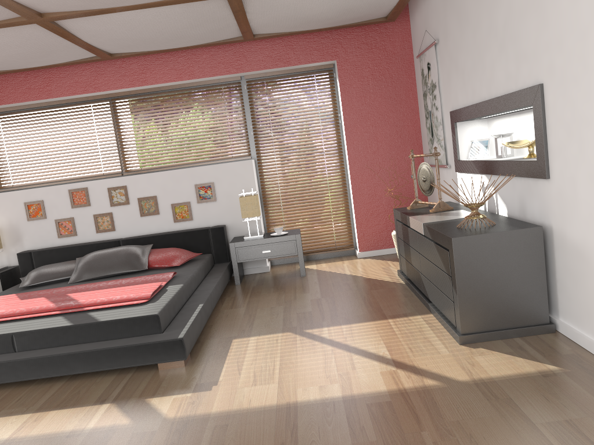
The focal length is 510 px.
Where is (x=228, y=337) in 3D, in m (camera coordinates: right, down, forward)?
(-0.47, 0.79, 3.53)

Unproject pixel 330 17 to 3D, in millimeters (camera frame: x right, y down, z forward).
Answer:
(294, -1782, 4457)

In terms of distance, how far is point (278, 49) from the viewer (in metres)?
5.32

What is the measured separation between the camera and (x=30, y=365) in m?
3.06

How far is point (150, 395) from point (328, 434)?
3.62 ft

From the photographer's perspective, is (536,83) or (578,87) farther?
(536,83)

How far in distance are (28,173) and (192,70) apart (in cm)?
216

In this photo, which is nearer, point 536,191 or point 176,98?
point 536,191

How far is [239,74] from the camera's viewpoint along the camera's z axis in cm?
540

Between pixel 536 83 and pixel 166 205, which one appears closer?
pixel 536 83

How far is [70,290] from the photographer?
4145mm

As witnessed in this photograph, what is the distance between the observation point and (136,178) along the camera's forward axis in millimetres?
5369

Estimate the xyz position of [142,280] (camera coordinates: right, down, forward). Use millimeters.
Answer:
(-1251, 467, 4162)

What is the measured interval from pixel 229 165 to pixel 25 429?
331 cm

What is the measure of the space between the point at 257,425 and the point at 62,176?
435 centimetres

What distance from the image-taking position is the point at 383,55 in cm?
533

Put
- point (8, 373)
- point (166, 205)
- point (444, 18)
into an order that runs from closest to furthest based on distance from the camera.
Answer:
point (8, 373)
point (444, 18)
point (166, 205)

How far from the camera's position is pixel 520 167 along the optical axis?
10.2ft

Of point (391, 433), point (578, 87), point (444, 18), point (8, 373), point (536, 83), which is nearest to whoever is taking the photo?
point (391, 433)

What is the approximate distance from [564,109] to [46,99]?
16.1 feet

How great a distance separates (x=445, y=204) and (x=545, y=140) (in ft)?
4.14

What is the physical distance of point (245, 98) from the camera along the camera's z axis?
5.58 meters

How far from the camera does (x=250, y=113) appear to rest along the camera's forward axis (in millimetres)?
5596
